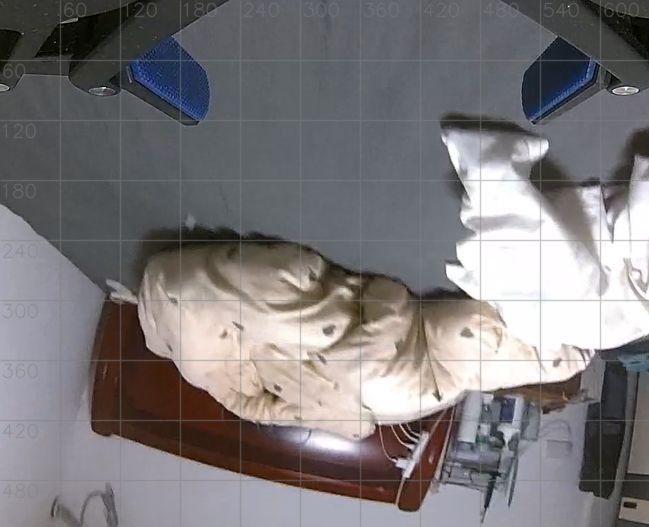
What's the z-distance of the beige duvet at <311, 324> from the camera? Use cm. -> About 79.9 cm
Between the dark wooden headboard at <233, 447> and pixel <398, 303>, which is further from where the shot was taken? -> The dark wooden headboard at <233, 447>
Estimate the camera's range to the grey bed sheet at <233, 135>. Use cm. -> About 50.8 cm
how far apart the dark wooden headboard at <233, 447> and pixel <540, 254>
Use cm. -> About 179.0 cm
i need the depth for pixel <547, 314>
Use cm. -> About 45.8 cm
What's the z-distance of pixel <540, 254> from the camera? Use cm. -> About 41.3 cm
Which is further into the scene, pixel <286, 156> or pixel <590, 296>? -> Pixel <286, 156>
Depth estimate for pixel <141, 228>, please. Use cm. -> About 91.9 cm
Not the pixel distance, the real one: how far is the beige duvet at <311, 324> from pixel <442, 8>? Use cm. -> About 59.2 cm
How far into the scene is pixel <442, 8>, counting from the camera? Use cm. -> About 27.8 cm
